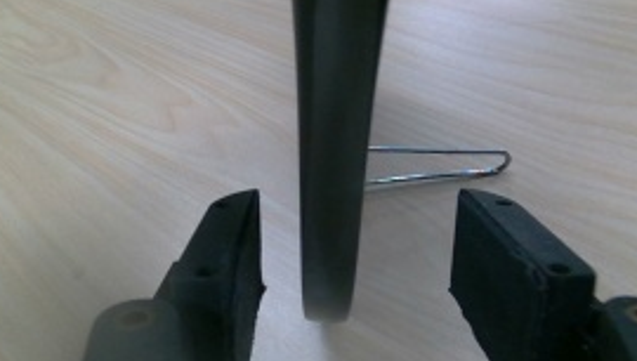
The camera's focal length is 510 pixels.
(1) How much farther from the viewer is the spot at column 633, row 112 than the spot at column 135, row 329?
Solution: Approx. 170 millimetres
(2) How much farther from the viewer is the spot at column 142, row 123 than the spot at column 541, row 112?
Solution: Approx. 47 millimetres
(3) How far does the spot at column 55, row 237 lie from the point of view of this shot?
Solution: Approx. 244 millimetres
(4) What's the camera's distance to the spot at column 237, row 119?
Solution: Approx. 280 millimetres
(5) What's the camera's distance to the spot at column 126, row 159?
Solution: Approx. 274 millimetres
